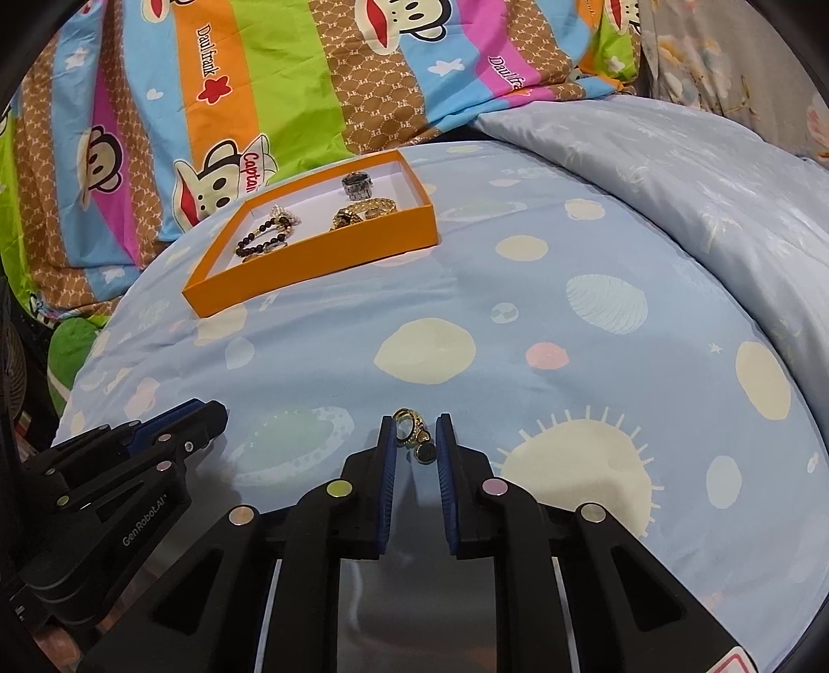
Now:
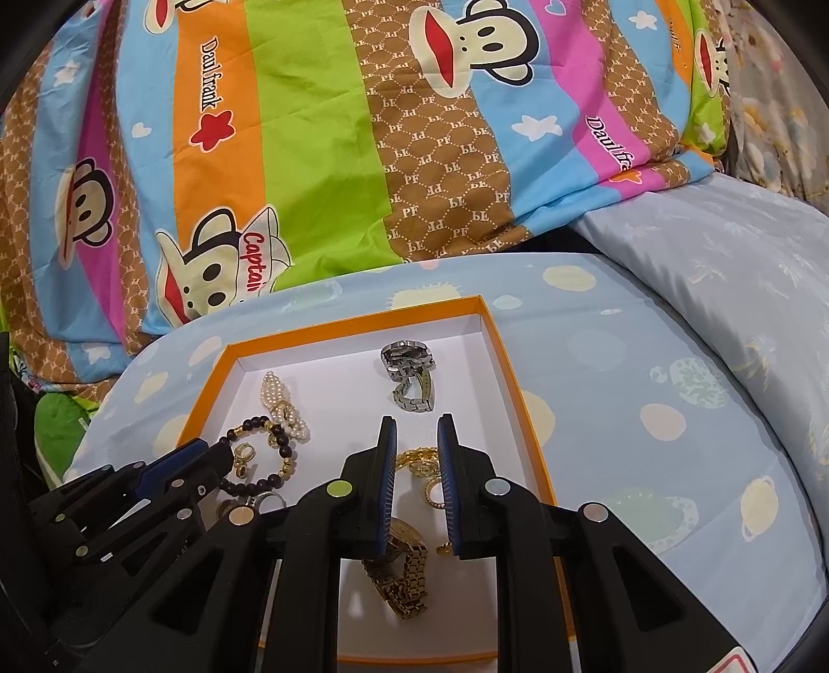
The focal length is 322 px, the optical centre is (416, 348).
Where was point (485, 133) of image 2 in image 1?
[408, 75]
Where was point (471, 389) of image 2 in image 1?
[392, 187]
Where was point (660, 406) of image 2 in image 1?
[504, 179]
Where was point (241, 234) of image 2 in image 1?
[242, 155]
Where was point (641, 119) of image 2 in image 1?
[538, 54]
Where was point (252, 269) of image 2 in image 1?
[249, 178]
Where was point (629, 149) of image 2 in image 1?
[522, 75]
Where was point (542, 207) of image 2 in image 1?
[448, 115]
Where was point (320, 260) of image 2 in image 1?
[300, 161]
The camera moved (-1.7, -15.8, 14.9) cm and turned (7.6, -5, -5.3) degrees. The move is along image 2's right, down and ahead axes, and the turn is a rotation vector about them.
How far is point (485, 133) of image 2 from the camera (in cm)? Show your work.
In image 1: (408, 75)
Lens distortion: too large to triangulate
Estimated depth ≈ 31.9 cm
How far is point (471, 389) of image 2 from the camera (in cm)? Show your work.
In image 1: (392, 187)
Lens distortion: too large to triangulate
Estimated depth ≈ 19.3 cm
